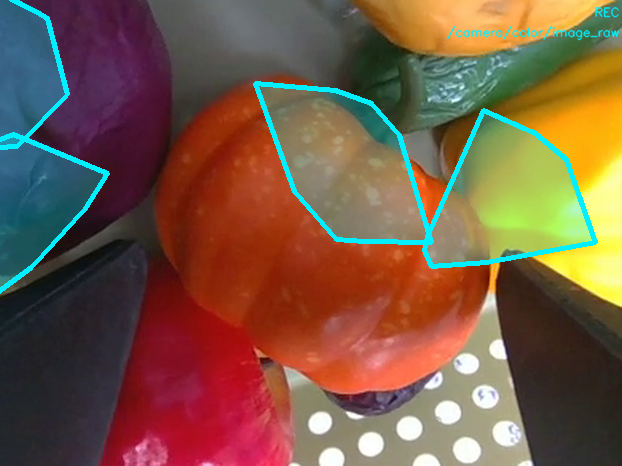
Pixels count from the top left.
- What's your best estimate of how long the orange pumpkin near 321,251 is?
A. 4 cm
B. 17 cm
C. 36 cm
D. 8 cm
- D.
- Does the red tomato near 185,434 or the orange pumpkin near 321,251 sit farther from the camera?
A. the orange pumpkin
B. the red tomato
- B.
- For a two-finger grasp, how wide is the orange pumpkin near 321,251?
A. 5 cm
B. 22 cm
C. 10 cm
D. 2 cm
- A.
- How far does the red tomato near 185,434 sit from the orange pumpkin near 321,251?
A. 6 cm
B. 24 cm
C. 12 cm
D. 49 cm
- A.
